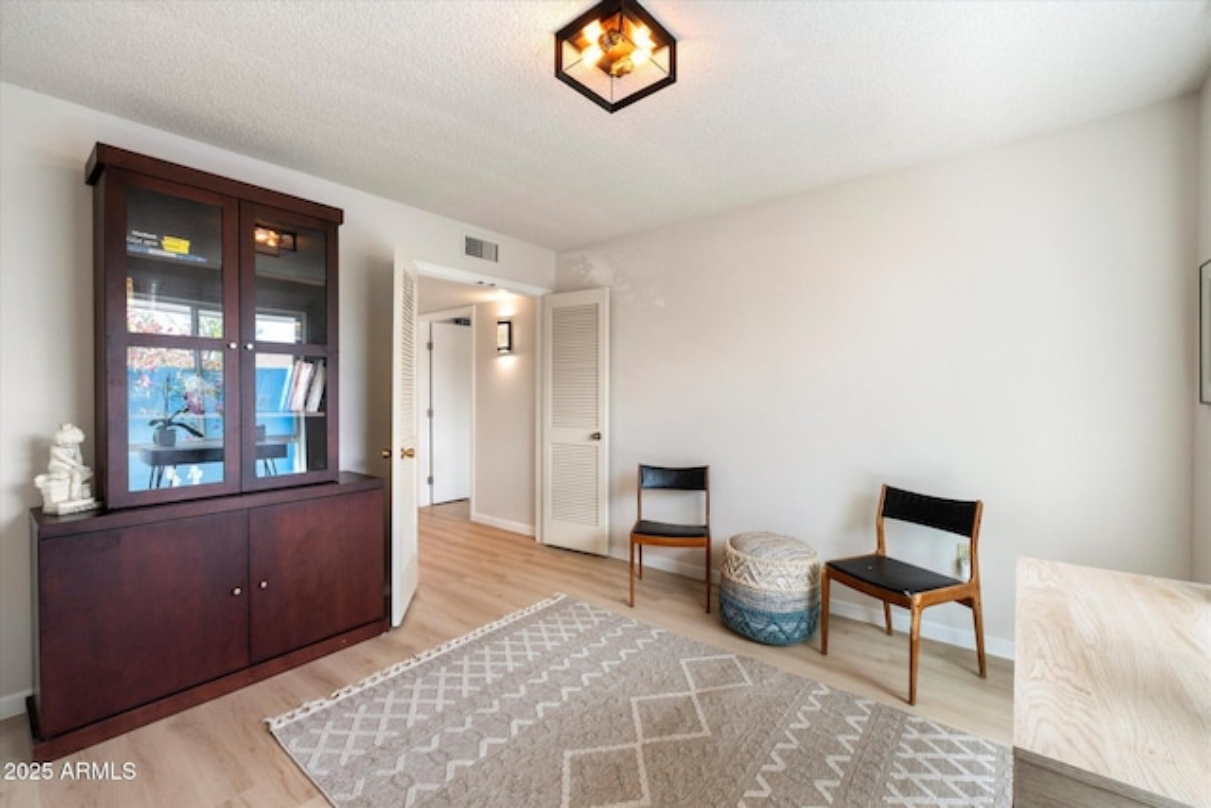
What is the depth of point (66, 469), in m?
1.898
